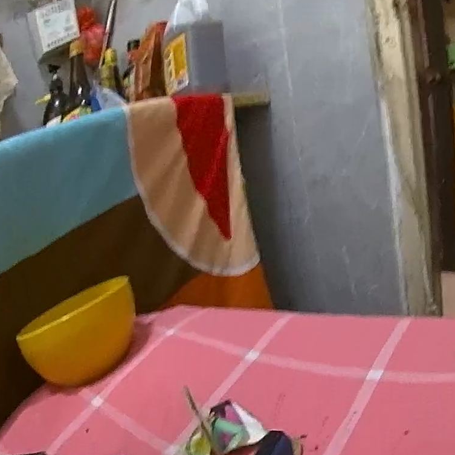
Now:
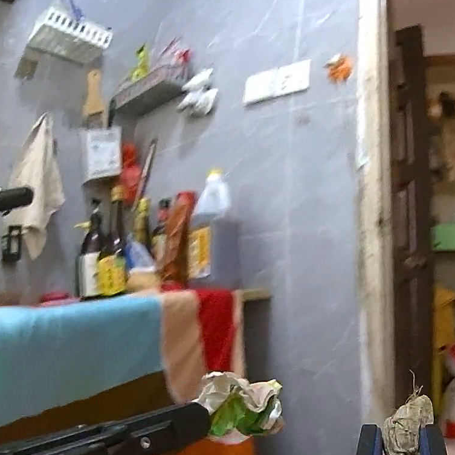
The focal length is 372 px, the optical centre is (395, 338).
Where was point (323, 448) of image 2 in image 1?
[349, 270]
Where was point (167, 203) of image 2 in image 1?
[136, 43]
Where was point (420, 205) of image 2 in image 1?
[429, 22]
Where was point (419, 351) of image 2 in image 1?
[442, 170]
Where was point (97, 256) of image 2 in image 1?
[61, 117]
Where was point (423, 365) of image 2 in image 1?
[447, 185]
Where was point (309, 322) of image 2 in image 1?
[318, 123]
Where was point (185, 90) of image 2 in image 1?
out of view
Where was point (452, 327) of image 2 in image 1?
out of view
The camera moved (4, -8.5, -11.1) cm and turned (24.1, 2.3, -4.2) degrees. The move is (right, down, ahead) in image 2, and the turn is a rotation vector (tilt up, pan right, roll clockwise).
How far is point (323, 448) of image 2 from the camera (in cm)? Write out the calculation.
In image 1: (349, 270)
Lens distortion: too large to triangulate
Depth ≈ 77.2 cm
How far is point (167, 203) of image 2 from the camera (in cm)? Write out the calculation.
In image 1: (136, 43)
Lens distortion: too large to triangulate
Depth ≈ 71.6 cm
